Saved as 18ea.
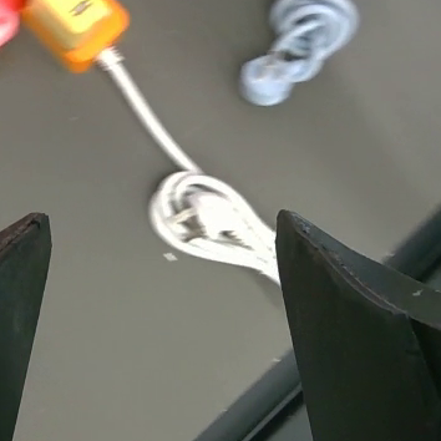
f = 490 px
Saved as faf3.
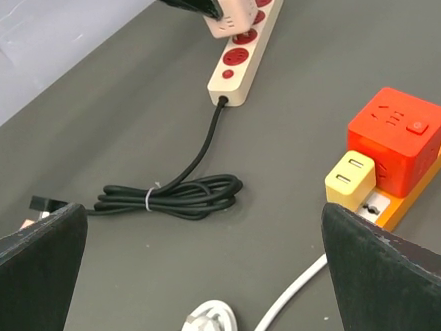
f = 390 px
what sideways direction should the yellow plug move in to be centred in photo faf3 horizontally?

Left.

